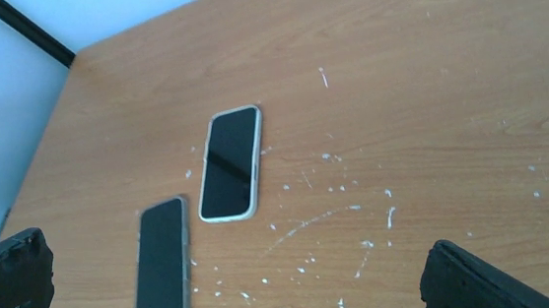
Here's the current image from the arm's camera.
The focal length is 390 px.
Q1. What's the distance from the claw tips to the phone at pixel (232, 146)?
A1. 39.4 cm

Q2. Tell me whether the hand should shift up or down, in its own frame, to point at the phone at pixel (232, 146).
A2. down

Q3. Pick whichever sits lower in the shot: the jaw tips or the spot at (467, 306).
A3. the spot at (467, 306)

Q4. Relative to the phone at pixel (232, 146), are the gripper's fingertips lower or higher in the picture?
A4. lower

